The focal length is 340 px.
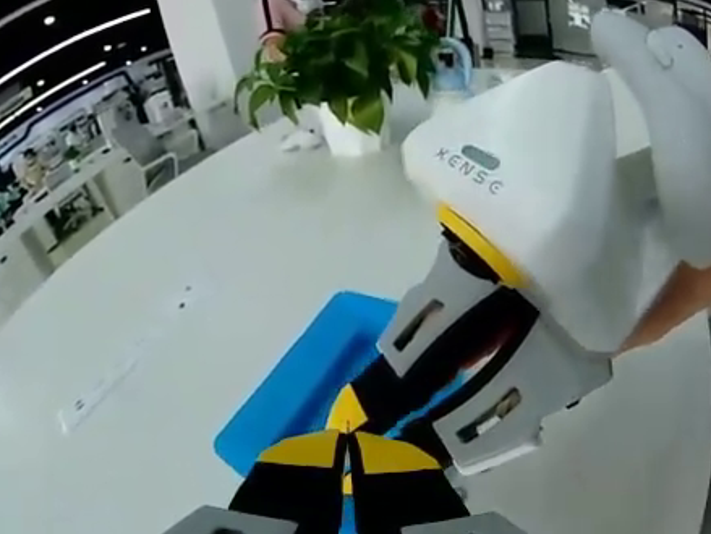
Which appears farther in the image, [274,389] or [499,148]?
[274,389]

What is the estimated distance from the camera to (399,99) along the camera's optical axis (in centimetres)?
99.9

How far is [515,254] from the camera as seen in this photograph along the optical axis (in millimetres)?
61

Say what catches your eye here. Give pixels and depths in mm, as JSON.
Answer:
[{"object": "container", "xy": [300, 394], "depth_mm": 267}]

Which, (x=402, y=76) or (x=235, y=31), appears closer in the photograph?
(x=402, y=76)

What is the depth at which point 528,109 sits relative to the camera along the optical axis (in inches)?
2.43

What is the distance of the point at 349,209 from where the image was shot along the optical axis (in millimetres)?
521

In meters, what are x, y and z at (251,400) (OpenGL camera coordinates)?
(-0.075, -0.097, -0.227)

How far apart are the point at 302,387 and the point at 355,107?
1.571ft

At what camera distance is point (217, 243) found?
53.0 cm

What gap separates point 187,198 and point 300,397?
2.116 ft

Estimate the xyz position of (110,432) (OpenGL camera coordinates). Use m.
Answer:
(-0.272, -0.187, -0.276)

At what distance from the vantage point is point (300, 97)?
0.554 metres

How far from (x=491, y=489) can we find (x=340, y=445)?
0.171 m

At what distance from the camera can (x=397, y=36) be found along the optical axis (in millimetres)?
499

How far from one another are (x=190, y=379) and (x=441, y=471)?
0.323 meters

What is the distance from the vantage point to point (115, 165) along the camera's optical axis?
1.949 meters

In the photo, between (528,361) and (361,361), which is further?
(361,361)
